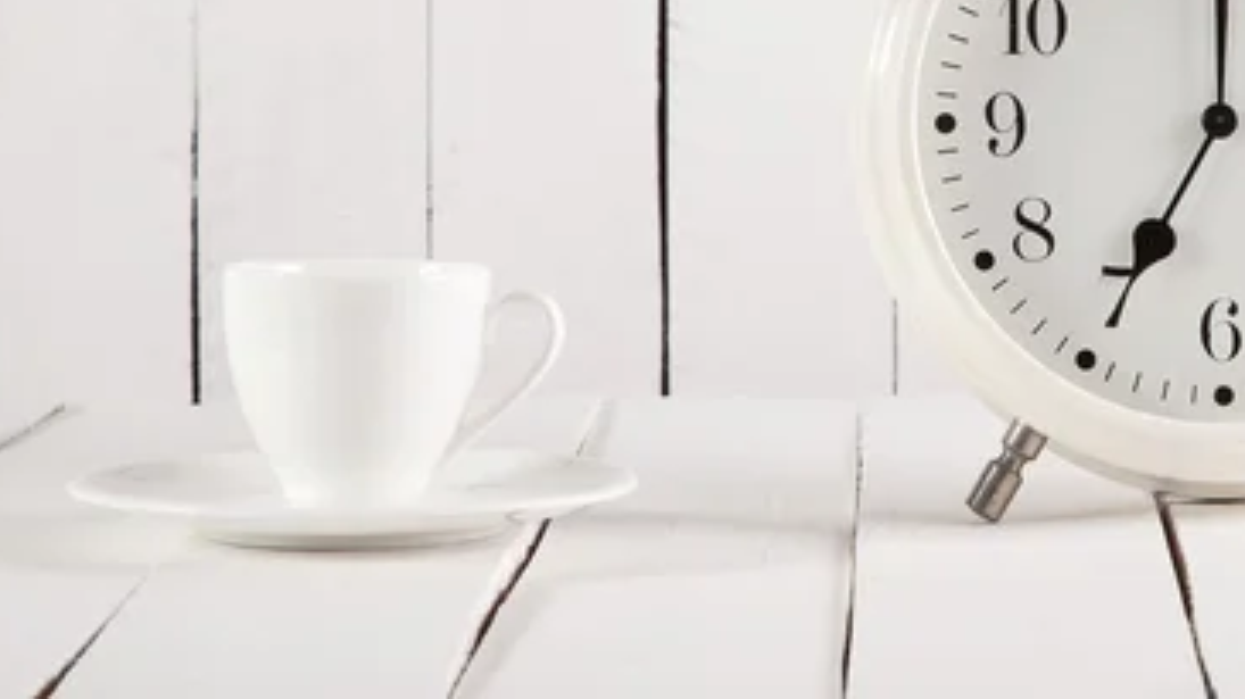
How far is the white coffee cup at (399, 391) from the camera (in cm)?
109.1
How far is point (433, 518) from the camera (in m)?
1.087
